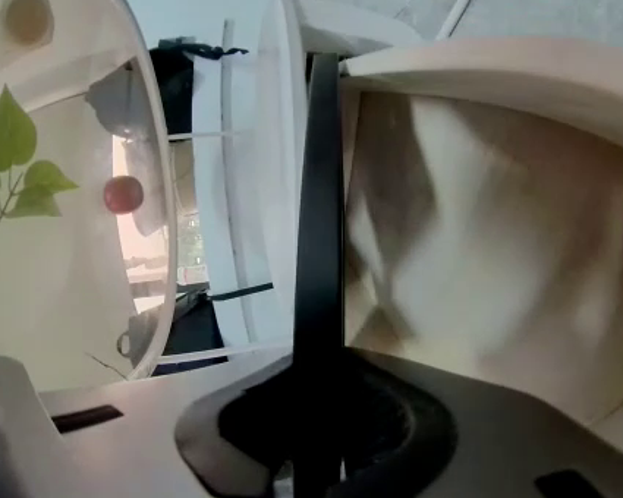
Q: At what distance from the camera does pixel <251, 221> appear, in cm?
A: approximately 73.3 centimeters
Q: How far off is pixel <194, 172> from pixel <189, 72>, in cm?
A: approximately 34.1 centimeters
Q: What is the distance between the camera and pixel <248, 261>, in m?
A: approximately 0.752 meters
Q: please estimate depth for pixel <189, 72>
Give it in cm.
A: approximately 55.4 centimeters
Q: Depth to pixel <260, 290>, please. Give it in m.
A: approximately 0.753 meters
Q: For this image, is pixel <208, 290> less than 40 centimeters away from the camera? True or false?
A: false
